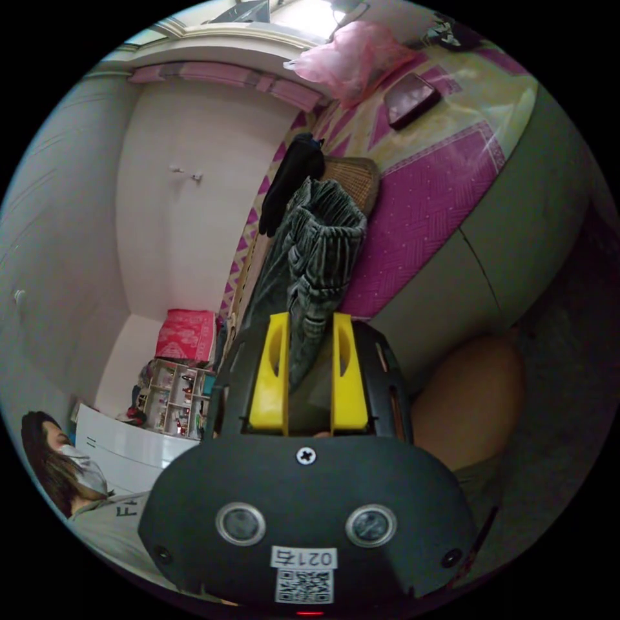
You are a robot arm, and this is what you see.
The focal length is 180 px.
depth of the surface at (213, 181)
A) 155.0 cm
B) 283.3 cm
A) 155.0 cm
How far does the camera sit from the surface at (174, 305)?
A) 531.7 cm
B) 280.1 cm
B) 280.1 cm
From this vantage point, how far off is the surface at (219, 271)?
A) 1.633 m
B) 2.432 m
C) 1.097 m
B) 2.432 m
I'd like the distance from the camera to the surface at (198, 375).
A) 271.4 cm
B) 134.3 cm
A) 271.4 cm
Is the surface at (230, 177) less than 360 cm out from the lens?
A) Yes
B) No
A) Yes
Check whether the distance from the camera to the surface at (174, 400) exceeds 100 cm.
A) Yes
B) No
A) Yes
